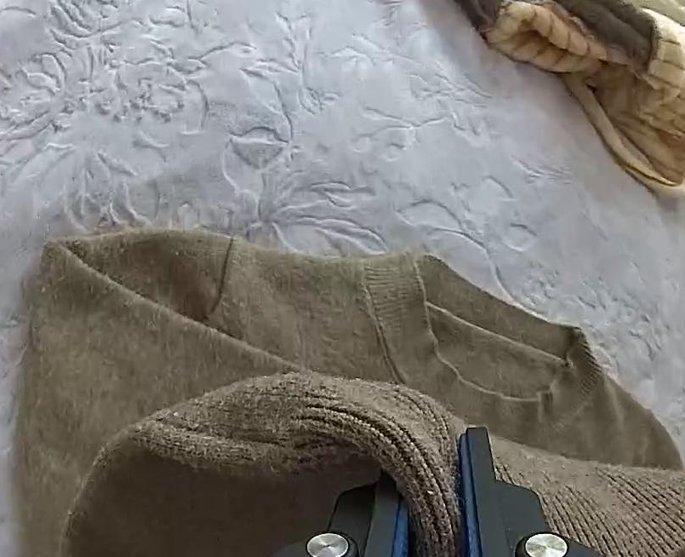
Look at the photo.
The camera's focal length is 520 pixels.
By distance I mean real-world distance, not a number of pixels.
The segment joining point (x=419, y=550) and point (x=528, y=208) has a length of thirteen inches.
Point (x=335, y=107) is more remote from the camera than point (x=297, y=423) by eight inches.
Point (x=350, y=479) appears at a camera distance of four inches.
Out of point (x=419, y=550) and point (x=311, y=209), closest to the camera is point (x=419, y=550).
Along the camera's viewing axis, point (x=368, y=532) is three inches out.
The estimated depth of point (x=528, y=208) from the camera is fourteen inches.
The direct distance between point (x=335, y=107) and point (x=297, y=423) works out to ten inches.
